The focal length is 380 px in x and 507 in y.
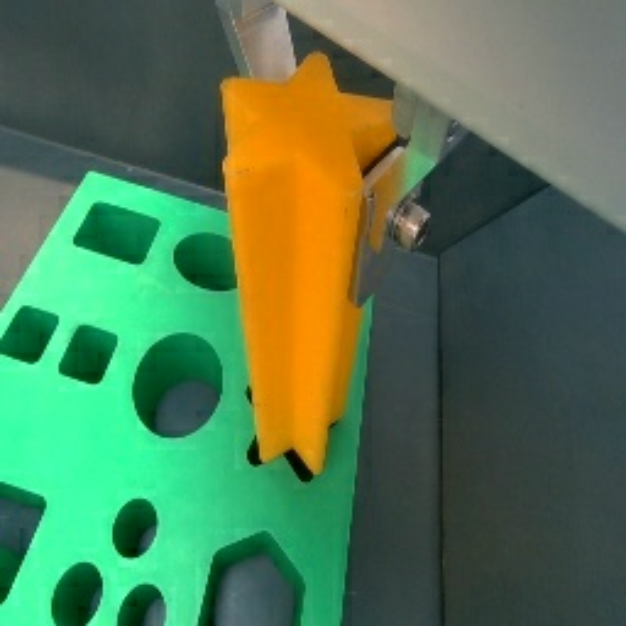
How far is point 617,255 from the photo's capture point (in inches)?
9.71

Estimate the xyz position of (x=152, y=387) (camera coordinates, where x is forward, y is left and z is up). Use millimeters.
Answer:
(255, 102, -38)

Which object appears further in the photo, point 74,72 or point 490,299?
point 74,72

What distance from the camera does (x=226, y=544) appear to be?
0.644 ft

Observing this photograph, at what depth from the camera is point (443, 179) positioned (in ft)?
1.059

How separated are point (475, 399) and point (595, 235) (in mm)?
117

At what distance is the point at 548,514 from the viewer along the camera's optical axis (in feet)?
0.712

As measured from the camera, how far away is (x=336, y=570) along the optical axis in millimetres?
197

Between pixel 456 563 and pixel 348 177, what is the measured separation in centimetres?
22.1

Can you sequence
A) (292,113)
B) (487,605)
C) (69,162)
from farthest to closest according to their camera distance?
(69,162)
(487,605)
(292,113)

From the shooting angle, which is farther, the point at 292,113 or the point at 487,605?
the point at 487,605

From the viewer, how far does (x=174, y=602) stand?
0.182 m

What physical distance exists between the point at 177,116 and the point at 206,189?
5.6 centimetres

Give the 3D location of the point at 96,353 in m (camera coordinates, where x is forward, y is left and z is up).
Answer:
(0.254, 0.140, -0.020)

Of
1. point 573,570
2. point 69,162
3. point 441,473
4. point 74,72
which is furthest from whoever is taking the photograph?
point 69,162

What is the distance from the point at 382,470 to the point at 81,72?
1.154 ft

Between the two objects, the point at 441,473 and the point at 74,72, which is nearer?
the point at 441,473

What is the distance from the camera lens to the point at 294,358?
15.5 centimetres

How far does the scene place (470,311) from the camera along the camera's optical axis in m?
0.313

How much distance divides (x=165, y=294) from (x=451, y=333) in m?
0.226

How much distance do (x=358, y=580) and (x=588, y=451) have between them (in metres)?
0.148

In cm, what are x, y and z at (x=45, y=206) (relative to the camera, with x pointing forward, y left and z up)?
(33.7, 23.3, 7.1)

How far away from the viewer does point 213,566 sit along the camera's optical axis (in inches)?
7.80
